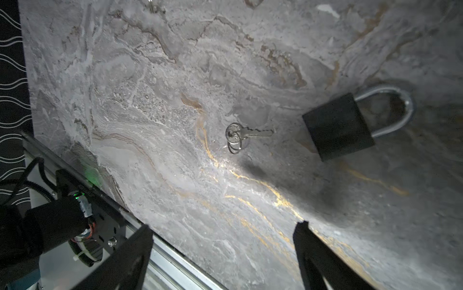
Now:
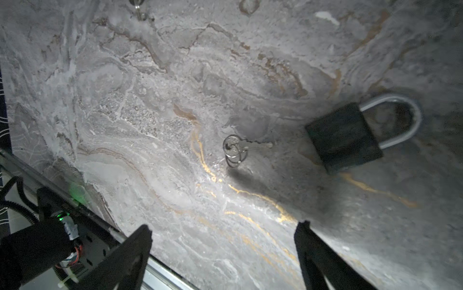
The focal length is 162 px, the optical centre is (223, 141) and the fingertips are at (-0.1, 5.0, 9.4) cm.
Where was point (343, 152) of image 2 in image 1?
[337, 141]
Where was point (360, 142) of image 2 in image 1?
[354, 131]
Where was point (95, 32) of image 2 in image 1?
[111, 24]
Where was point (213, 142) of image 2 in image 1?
[216, 129]
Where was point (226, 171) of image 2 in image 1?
[228, 157]
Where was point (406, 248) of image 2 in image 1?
[395, 234]
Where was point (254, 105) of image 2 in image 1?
[256, 94]
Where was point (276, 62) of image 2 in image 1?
[278, 53]
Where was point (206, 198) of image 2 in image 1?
[208, 182]
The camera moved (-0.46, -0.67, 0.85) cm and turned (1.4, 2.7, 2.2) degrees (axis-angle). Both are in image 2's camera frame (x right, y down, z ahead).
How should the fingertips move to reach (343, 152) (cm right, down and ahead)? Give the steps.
Same point in image 1: (337, 141)
Lens distortion: small
Without the rotation = (337, 141) rotated by (-1.4, -2.7, -2.2) degrees = (326, 141)
Shift in x = 326 - 343 = -17 px
Pixels from centre = 326 - 223 = 103 px
Depth = (focal length × move right - pixels from centre × move ahead) / shift = (162 × (-0.46) - 103 × 0.85) / (-17) = (-74.52 - 87.55) / (-17) = -162.07 / (-17) = 9.5 cm
Right of the camera = (x - centre x) × depth / focal length = (343 - 223) × 9.5 / 162 = 7.0 cm
Down from the camera = (y - centre y) × depth / focal length = (152 - 141) × 9.5 / 162 = 0.6 cm
From the fingertips = (right, down, depth) - fingertips = (7.0, 0.6, 9.5) - (-0.1, 5.0, 9.4) = (7.1, -4.4, 0.1) cm
Would the fingertips close on that exact spot? no
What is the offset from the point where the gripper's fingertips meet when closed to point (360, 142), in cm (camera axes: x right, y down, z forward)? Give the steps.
Same point in image 1: (354, 131)
Lens distortion: small
Without the rotation = (354, 131) rotated by (-1.4, -2.7, -2.2) degrees = (341, 131)
Shift in x = 341 - 360 = -19 px
Pixels from centre = 341 - 223 = 118 px
Depth = (focal length × move right - pixels from centre × move ahead) / shift = (162 × (-0.46) - 118 × 0.85) / (-19) = (-74.52 - 100.3) / (-19) = -174.82 / (-19) = 9.2 cm
Right of the camera = (x - centre x) × depth / focal length = (360 - 223) × 9.2 / 162 = 7.8 cm
Down from the camera = (y - centre y) × depth / focal length = (142 - 141) × 9.2 / 162 = 0.1 cm
From the fingertips = (right, down, depth) - fingertips = (7.8, 0.1, 9.2) - (-0.1, 5.0, 9.4) = (7.9, -4.9, -0.2) cm
Would the fingertips close on that exact spot? no
